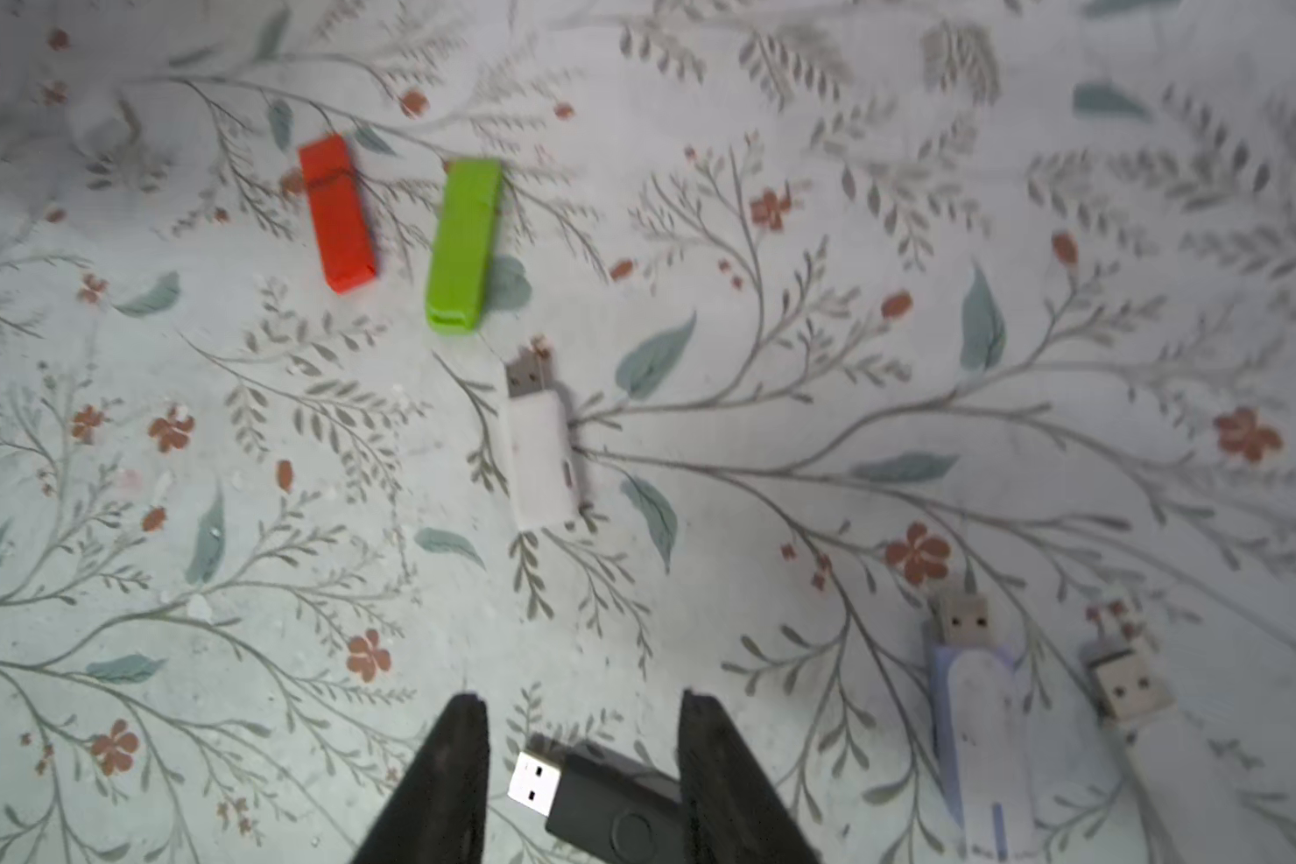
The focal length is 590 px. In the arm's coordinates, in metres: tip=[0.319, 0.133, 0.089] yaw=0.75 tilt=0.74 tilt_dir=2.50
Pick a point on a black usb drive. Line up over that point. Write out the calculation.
Black usb drive: pixel (616, 811)
Going straight down, the gripper lands at: (628, 660)
Error right in the picture ≈ -0.003 m
Error up in the picture ≈ -0.034 m
Picture right, in the arm's axes = (cos(yaw), sin(yaw)) = (cos(0.75), sin(0.75)) = (0.732, 0.682)
Picture up, in the arm's axes = (-sin(yaw), cos(yaw)) = (-0.682, 0.732)
Move = error right × picture right + error up × picture up = -0.003 × (0.732, 0.682) + (-0.034) × (-0.682, 0.732) = (0.021, -0.027) m
New position = tip + move = (0.319, 0.133) + (0.021, -0.027) = (0.340, 0.106) m
Distance to move = √(0.021² + (-0.027)²) = 0.034 m
Lined up to begin with (within 0.02 m)? 0.034 ≥ 0.02, so no
